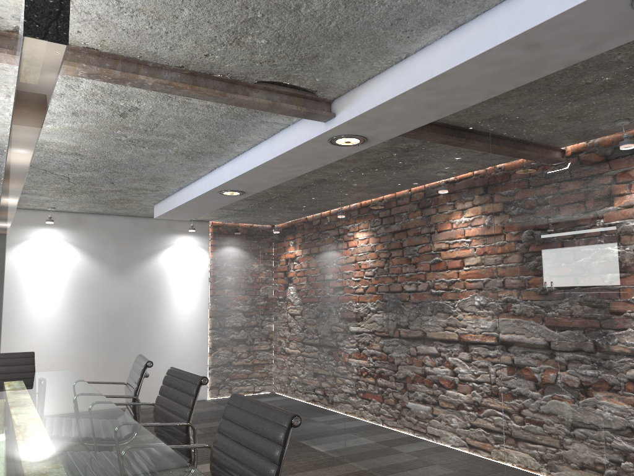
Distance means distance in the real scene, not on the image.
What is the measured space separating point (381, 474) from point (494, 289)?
1588 millimetres

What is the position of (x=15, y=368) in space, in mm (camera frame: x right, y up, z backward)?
(-2021, -873, -3676)

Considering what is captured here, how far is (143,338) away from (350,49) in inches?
196

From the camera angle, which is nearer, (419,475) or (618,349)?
(618,349)

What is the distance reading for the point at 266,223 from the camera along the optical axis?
5393 mm

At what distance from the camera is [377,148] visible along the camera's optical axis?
3583mm

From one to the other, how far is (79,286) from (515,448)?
15.9ft

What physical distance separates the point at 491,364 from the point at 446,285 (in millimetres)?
533

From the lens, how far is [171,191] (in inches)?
195

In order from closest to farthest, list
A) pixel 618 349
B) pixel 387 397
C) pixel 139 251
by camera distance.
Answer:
pixel 618 349 → pixel 387 397 → pixel 139 251

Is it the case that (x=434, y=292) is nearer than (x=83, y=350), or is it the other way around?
(x=434, y=292)

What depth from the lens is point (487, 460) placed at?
291 centimetres

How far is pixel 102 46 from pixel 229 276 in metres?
4.21

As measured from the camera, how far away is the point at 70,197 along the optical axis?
517cm

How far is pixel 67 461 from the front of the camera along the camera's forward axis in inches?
63.2

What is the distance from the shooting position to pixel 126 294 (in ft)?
20.4

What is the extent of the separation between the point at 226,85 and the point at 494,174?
1499mm

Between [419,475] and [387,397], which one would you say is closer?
[419,475]

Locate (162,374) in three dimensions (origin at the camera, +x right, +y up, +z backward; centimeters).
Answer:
(-178, -157, -633)

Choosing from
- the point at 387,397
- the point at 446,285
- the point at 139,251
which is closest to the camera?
the point at 446,285

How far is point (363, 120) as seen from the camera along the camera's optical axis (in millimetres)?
2602

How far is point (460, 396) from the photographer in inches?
122

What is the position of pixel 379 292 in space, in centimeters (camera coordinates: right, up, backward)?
(43, -38, -379)
